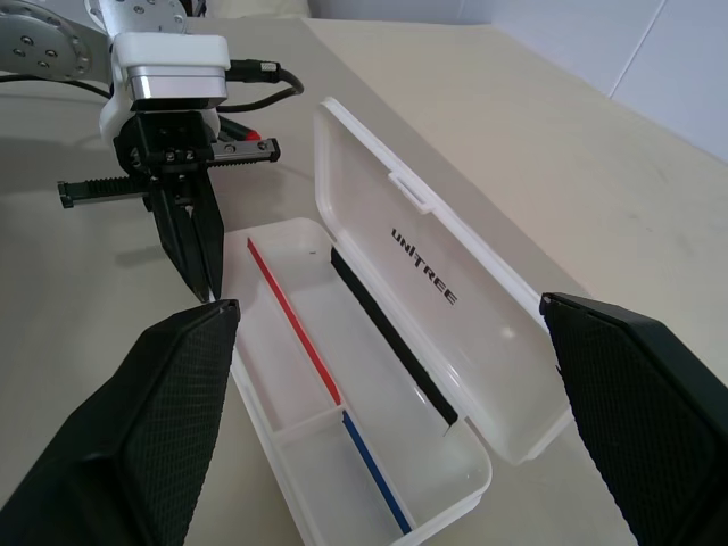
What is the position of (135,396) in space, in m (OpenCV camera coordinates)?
(-0.031, 0.017, 0.061)

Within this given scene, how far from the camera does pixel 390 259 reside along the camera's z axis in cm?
25.9

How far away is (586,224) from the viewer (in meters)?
0.402

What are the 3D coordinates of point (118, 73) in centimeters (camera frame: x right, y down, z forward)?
(-11.3, -9.5, 21.1)

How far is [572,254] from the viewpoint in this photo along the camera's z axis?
366 mm

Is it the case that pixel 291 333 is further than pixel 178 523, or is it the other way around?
pixel 291 333

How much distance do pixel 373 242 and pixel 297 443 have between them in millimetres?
120

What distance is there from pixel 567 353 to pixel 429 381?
0.534ft

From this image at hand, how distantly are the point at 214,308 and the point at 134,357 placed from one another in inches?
0.89

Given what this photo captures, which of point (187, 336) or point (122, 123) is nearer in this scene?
point (187, 336)

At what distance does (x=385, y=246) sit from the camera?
25.8cm

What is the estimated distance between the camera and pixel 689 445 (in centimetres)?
5.9

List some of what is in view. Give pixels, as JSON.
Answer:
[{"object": "red marker", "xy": [251, 135]}]

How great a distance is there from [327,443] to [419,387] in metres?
0.062

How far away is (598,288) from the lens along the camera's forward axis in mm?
342

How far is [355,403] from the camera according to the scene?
0.241 meters

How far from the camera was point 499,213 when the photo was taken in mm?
391
